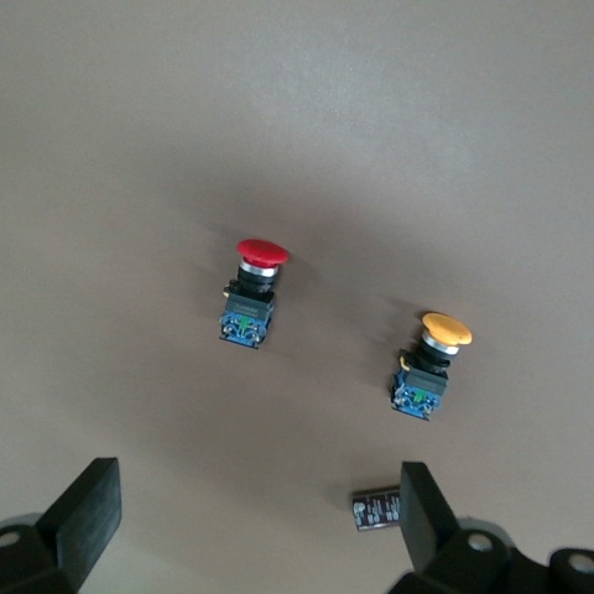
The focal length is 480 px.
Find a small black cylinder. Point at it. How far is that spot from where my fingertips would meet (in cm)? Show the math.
Where the fingertips would meet: pixel (264, 473), depth ~ 16.4 cm
Small black cylinder: pixel (379, 509), depth ~ 41.4 cm
Ahead = object depth - fingertip depth = 41.4 - 16.4 = 25.0 cm
Right of the fingertips ~ 8.3 cm
Down from the fingertips ~ 12.3 cm
Distance = sqrt(ahead**2 + right**2 + down**2) = sqrt(25.0**2 + 8.3**2 + 12.3**2) = 29.1 cm
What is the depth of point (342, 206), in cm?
35.9
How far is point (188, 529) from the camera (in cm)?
46.4
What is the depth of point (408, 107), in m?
0.335
